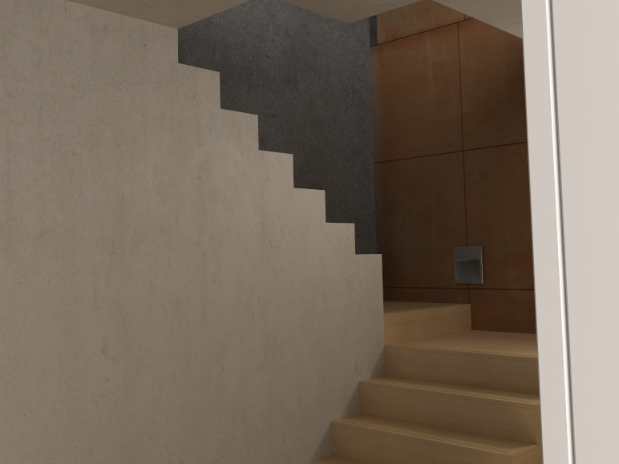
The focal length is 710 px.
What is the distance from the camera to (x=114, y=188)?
2962 millimetres

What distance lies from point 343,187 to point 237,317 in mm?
2110

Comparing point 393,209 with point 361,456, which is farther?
point 393,209

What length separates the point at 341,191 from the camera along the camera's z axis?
5.30 meters

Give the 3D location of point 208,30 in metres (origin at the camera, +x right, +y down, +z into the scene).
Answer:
(-0.63, -1.27, 4.42)

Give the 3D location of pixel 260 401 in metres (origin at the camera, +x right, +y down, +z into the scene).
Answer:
(-0.24, 0.84, 3.53)

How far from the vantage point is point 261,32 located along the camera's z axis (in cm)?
476

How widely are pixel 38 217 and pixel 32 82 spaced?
527 millimetres

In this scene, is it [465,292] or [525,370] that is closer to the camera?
[525,370]

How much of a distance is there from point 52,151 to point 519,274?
3.20 meters

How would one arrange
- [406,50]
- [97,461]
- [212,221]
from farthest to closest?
[406,50] → [212,221] → [97,461]

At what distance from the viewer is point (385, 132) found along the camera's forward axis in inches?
218

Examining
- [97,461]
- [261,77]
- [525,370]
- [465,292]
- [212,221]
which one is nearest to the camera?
[97,461]

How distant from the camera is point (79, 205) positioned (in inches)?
112

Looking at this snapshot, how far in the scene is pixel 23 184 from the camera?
2.67m

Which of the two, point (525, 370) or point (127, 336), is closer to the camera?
point (127, 336)

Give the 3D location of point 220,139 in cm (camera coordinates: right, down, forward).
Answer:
(-43, -45, 341)

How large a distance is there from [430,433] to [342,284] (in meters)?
0.93

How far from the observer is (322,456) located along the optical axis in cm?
385

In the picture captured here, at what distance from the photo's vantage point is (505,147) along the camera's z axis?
4.86 meters

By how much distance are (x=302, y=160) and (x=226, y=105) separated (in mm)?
761

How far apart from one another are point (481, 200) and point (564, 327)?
15.2 feet

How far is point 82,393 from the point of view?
282 cm
